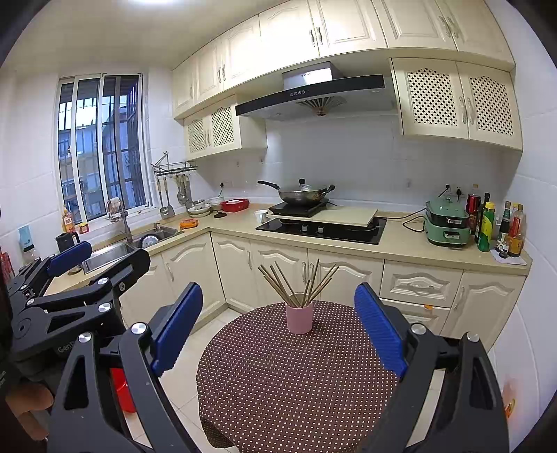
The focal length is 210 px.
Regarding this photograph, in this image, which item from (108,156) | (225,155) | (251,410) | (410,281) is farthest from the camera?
(225,155)

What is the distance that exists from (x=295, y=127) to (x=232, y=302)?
57.74 inches

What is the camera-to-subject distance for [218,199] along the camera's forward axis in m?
2.05

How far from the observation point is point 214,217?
171.9cm

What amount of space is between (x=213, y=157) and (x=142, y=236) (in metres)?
1.01

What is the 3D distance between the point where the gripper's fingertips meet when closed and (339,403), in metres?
0.43

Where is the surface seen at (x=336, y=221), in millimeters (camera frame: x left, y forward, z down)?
(-298, 1085, -32)

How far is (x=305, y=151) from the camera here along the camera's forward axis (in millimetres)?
1506

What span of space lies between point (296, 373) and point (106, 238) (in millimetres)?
1653

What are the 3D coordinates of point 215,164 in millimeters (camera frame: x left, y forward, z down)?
(651, 2075, -648)

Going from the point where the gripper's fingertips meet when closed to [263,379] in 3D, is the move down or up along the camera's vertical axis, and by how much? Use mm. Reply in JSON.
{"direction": "down", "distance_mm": 341}

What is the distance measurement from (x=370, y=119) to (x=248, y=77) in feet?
2.69

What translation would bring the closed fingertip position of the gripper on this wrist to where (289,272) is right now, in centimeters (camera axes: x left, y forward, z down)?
(-6.3, 107.1, 21.9)

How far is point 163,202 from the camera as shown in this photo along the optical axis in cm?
169.9

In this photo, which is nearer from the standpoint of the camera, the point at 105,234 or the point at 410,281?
the point at 410,281

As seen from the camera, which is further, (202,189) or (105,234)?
(202,189)

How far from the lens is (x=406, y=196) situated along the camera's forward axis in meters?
1.20

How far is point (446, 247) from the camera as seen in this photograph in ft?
2.57

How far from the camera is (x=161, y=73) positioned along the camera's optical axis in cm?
137.9

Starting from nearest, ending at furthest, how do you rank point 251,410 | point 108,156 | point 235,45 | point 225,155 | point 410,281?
point 251,410
point 410,281
point 235,45
point 108,156
point 225,155

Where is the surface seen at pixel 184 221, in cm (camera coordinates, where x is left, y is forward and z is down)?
(71.7, 152.8, -4.2)

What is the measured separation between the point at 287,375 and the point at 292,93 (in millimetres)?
1150

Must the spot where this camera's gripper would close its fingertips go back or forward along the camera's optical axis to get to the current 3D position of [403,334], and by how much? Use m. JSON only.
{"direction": "back", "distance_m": 0.059}

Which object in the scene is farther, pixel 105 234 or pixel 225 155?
pixel 225 155

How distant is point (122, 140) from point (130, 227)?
752 mm

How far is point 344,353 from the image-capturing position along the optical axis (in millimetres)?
487

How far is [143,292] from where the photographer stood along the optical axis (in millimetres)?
1085
